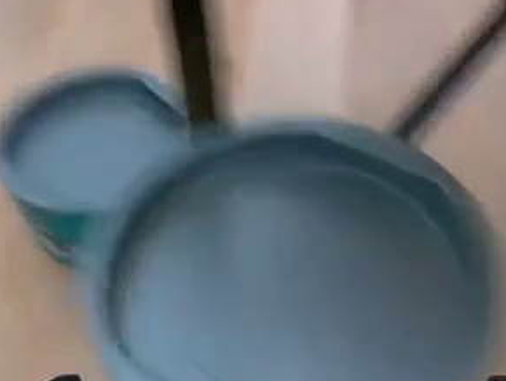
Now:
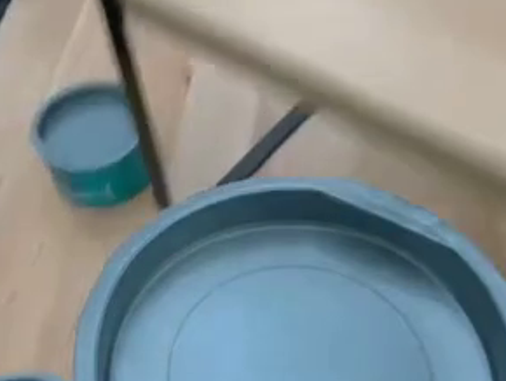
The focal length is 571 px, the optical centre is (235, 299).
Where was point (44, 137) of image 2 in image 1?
[15, 157]
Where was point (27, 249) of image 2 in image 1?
out of view
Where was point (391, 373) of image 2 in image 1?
out of view
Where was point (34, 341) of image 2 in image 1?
out of view
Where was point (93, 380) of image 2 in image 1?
moved
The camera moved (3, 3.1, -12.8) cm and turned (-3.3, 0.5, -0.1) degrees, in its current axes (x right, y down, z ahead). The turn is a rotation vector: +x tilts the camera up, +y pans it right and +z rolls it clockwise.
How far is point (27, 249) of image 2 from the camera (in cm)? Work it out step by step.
In image 1: out of view, so can't triangulate
Estimated depth ≈ 30.7 cm
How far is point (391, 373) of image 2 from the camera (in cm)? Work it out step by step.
In image 1: out of view, so can't triangulate
Estimated depth ≈ 8.3 cm
